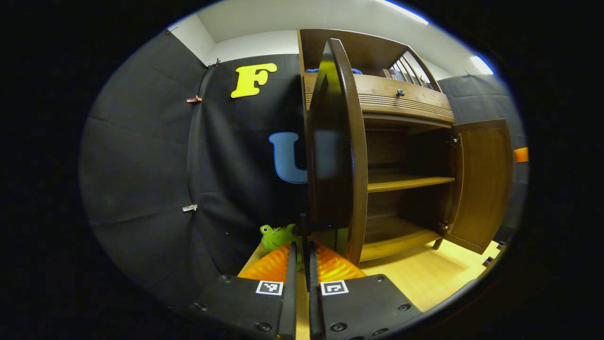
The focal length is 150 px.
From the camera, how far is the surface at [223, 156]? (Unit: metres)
0.777 m or so.
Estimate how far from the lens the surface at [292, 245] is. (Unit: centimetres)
It's about 12.5 cm away.
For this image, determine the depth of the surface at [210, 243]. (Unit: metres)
Estimated at 0.747 m.
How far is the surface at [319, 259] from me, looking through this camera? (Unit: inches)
Roughly 3.8 in.
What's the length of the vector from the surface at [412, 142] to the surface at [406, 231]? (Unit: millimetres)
About 524 mm apart.
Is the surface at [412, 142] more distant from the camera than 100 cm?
No
